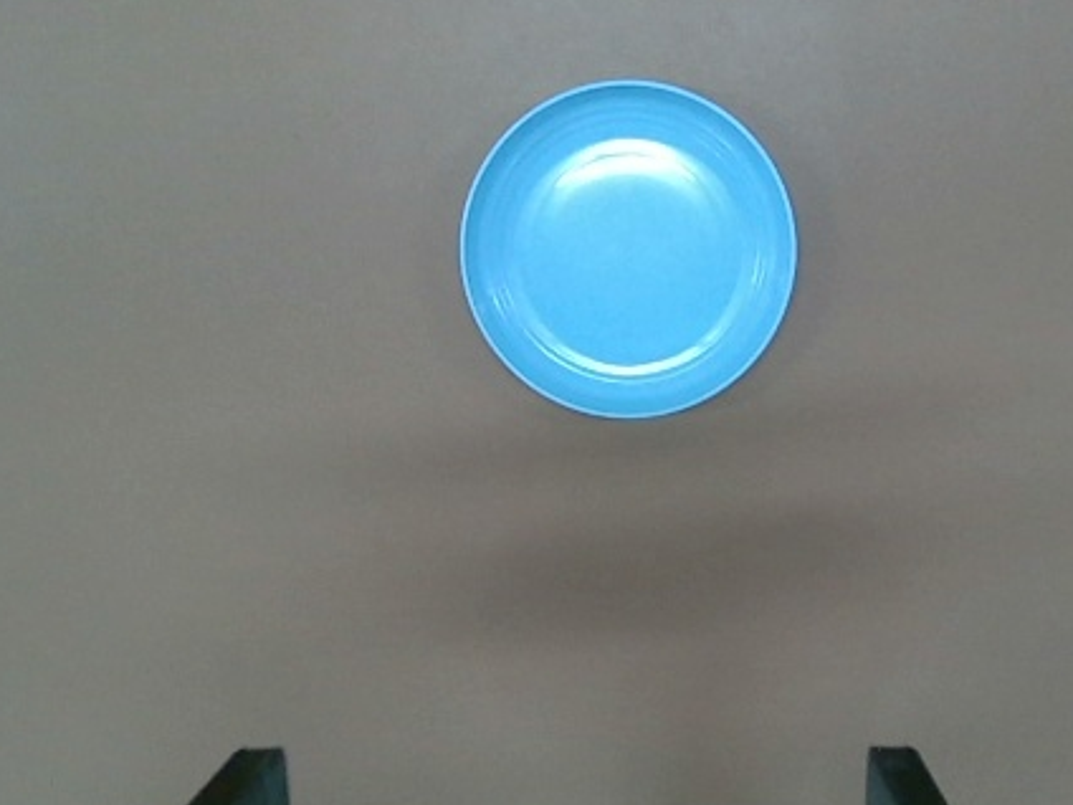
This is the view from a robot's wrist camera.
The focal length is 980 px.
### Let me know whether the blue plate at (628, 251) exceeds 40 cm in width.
No.

